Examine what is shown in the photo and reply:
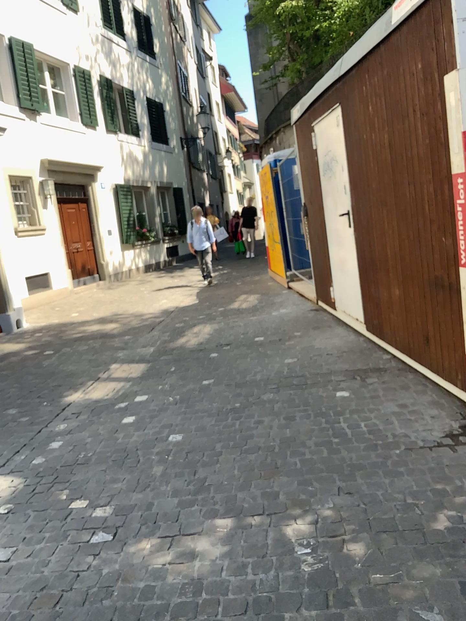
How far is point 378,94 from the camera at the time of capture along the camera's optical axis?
3633mm

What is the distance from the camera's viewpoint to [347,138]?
4.52 m

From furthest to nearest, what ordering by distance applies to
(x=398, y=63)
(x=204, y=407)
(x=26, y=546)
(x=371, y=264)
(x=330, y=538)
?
(x=371, y=264) → (x=204, y=407) → (x=398, y=63) → (x=26, y=546) → (x=330, y=538)

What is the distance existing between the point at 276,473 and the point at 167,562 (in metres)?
0.80

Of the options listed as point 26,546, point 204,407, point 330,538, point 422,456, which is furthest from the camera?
point 204,407

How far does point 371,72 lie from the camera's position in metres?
3.73

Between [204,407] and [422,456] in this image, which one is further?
[204,407]

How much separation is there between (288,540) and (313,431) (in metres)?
1.05

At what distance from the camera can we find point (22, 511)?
110 inches

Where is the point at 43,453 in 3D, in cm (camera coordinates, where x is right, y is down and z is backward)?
(-127, 97, -350)

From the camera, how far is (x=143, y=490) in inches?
110

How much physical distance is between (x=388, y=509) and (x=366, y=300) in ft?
8.65

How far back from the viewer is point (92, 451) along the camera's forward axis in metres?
3.41

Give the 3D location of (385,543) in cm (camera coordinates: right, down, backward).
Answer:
(60, 93, -208)

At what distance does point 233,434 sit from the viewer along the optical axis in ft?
11.0

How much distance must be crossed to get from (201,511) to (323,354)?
250cm

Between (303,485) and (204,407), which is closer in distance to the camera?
(303,485)

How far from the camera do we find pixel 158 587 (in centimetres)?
204

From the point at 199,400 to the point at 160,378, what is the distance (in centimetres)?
84

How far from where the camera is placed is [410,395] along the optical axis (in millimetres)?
3518

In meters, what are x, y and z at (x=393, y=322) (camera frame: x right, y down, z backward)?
(1.25, 0.11, -4.11)

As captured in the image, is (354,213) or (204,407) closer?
(204,407)

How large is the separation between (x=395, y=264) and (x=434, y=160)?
38.5 inches
